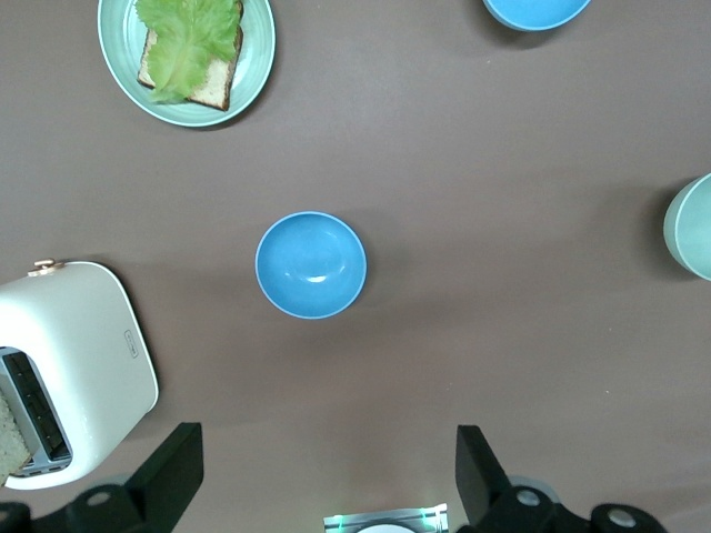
**Question:** From the camera, how far is the green plate at (x=122, y=30), in millimeters? Answer in a sentence.
**Answer:** It's roughly 495 millimetres from the lens.

**Question:** Could you tell me the width of the blue bowl at (x=309, y=261), in millimeters? Tell me briefly.
**Answer:** Maybe 135 millimetres.

**Question:** What is the true 3D distance from the toaster at (x=78, y=374) to the green plate at (x=122, y=30), in millimeters? Answer in a sentence.
**Answer:** It's about 393 millimetres.

**Question:** From where this photo was taken, how far away is the blue bowl at (x=309, y=261), in millimeters? Answer in a sentence.
**Answer:** I'd say 562 millimetres.

